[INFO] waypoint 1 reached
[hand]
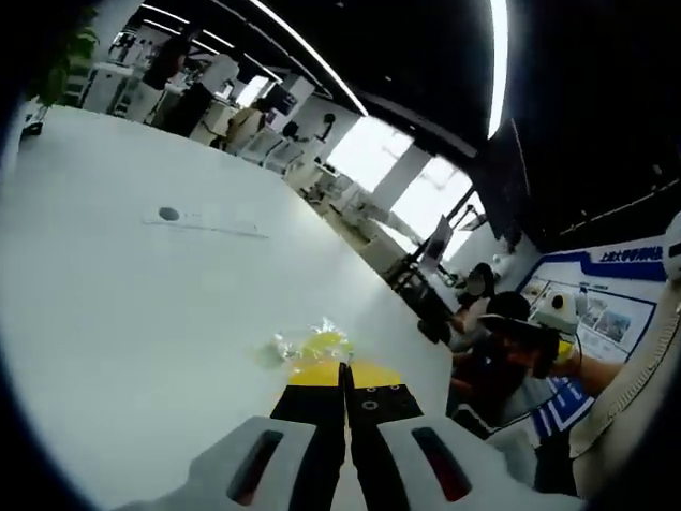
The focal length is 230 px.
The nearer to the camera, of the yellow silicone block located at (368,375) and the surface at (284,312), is the yellow silicone block located at (368,375).
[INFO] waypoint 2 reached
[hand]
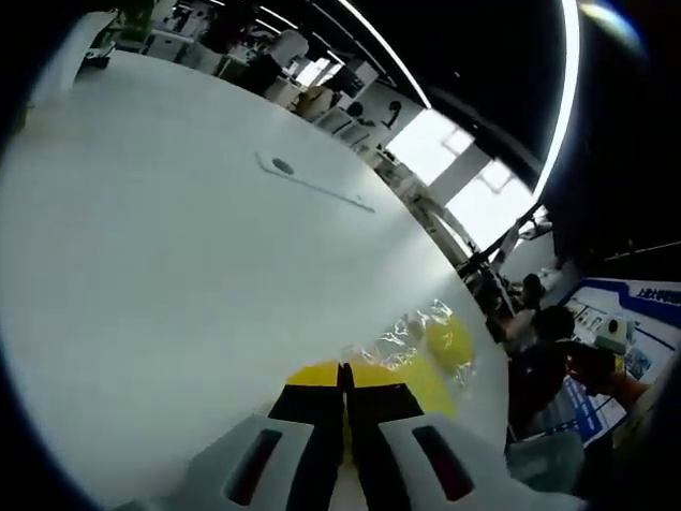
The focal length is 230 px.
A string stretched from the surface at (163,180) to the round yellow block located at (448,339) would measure 35 centimetres.
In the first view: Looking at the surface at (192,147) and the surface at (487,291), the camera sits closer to the surface at (192,147).
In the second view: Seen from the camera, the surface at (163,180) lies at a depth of 15 centimetres.
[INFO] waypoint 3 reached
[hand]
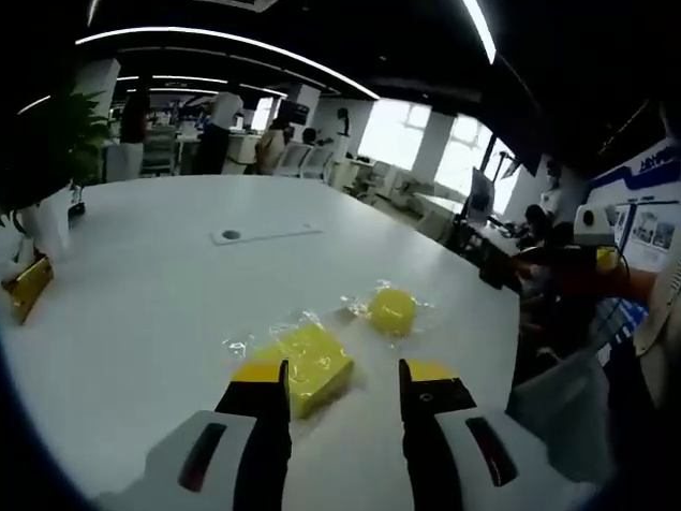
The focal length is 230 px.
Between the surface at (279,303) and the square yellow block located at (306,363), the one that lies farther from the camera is the surface at (279,303).
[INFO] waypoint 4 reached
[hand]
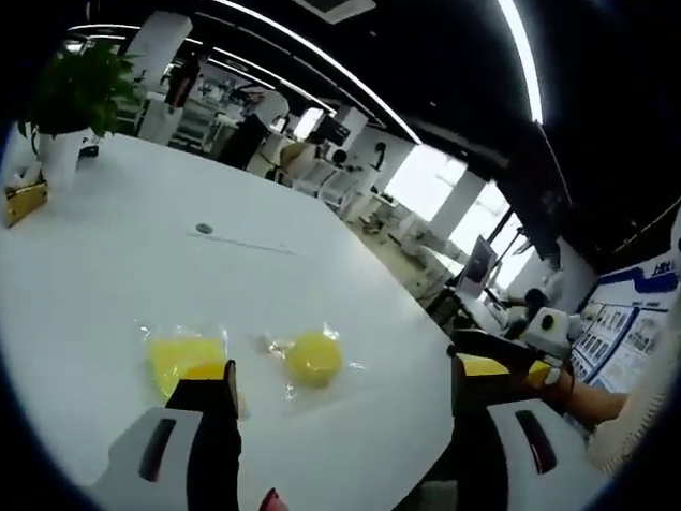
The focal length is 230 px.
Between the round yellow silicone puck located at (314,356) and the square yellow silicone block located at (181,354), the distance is 18 centimetres.
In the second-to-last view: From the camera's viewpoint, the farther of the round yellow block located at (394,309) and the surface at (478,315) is the surface at (478,315).
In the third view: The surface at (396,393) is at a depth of 23 centimetres.
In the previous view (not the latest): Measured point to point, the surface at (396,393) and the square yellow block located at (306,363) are 12 centimetres apart.
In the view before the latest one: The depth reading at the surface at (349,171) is 458 centimetres.
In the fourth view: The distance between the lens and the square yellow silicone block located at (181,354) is 18 centimetres.
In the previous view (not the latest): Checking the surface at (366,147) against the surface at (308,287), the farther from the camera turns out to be the surface at (366,147).
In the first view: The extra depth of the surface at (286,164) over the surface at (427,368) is 243 centimetres.
